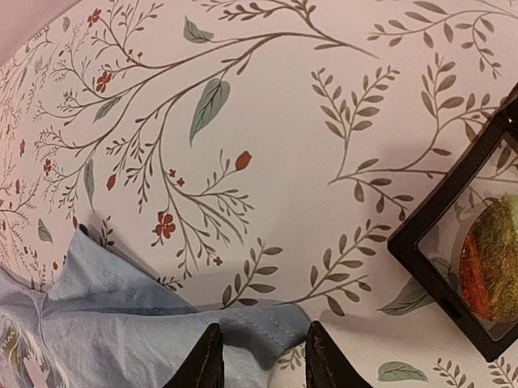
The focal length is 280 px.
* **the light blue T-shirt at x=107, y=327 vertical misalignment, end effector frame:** down: 3.2 centimetres
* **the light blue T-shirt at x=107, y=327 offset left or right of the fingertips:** left: 8.6 centimetres
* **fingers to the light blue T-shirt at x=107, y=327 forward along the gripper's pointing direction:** 1.8 centimetres
